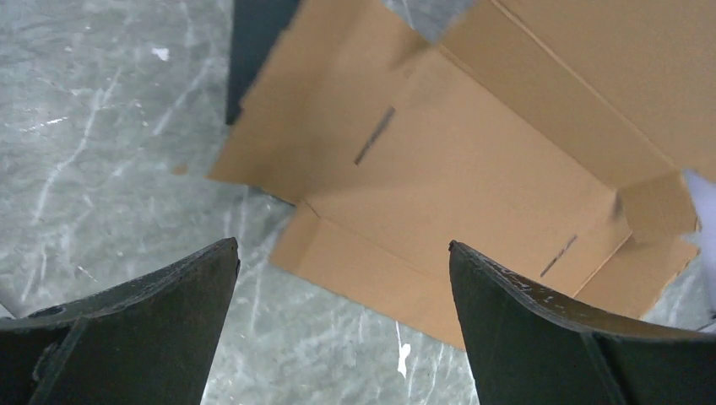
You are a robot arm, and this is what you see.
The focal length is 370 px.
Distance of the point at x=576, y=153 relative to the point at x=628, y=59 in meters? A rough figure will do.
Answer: ~0.12m
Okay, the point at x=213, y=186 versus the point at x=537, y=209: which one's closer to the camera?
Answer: The closer one is the point at x=213, y=186.
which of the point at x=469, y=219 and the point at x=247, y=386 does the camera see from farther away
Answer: The point at x=469, y=219 sits farther back.
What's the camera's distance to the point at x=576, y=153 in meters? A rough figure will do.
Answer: Approximately 0.36m.
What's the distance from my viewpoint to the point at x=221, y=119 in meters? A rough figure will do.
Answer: Looks like 0.32m.
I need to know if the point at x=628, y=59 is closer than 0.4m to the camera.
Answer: yes
